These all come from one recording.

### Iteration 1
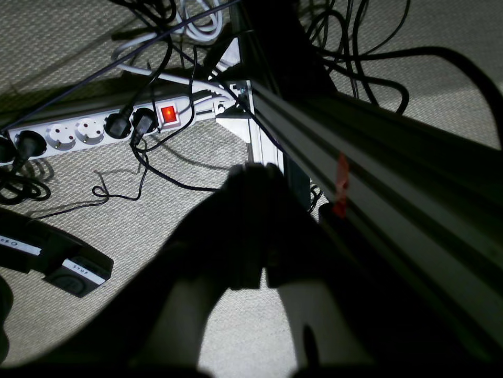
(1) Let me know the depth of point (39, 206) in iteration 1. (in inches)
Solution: Approx. 22.1 inches

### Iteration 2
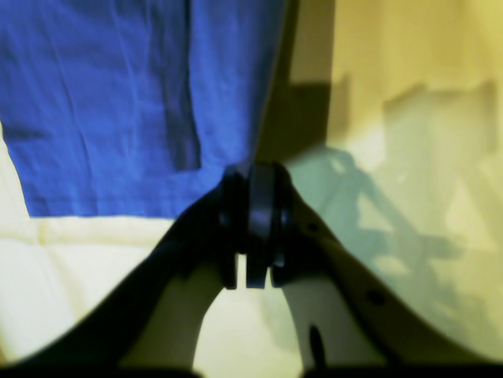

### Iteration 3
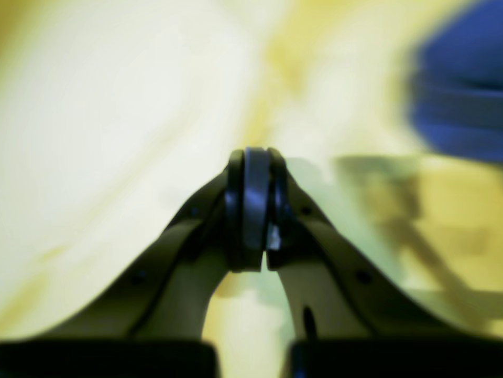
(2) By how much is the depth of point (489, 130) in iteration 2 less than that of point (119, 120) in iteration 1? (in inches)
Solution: 12.2 inches
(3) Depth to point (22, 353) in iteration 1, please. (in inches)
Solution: Approx. 28.9 inches
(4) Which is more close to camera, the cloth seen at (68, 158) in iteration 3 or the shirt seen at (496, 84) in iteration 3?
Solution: The shirt
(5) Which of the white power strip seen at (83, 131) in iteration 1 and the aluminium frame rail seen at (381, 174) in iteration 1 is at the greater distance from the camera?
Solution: The white power strip
